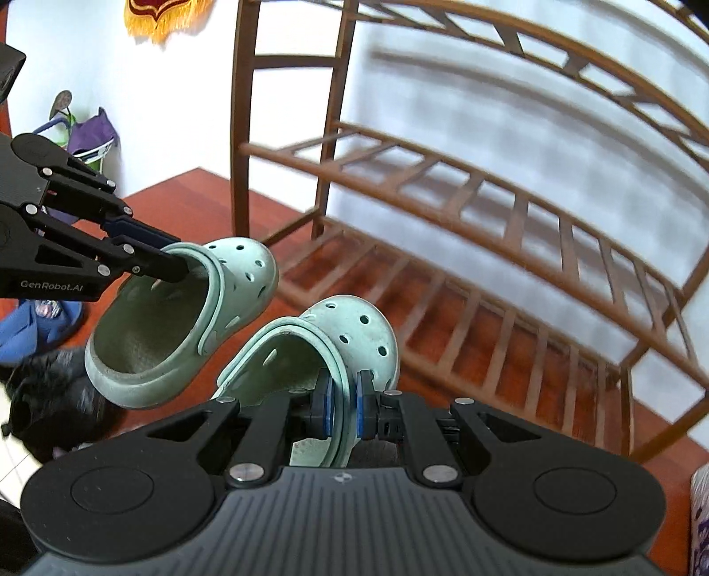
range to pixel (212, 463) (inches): 2.5
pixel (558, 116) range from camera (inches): 13.5
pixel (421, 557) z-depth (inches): 1.4
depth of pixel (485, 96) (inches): 15.4
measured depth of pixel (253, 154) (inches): 14.2
